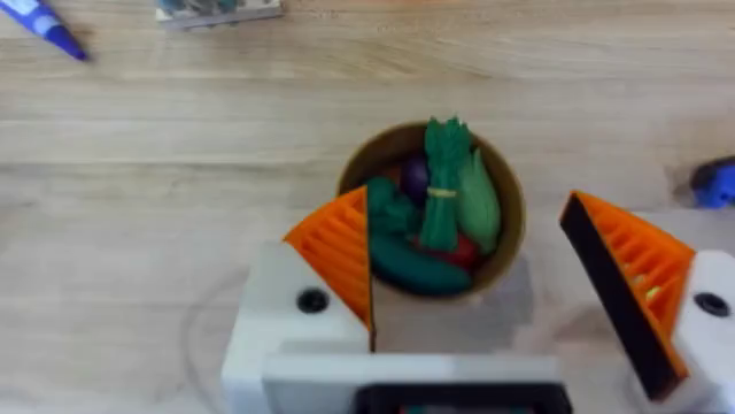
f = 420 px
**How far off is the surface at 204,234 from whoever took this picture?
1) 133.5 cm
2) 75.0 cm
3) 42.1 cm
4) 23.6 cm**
3

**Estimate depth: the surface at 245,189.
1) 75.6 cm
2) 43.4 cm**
2

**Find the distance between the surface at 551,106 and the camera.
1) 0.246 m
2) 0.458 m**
2

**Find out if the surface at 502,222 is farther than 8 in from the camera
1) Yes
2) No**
1

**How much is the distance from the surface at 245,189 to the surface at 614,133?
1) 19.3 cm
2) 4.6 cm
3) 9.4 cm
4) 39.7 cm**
4

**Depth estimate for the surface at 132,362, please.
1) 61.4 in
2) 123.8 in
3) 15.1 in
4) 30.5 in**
3

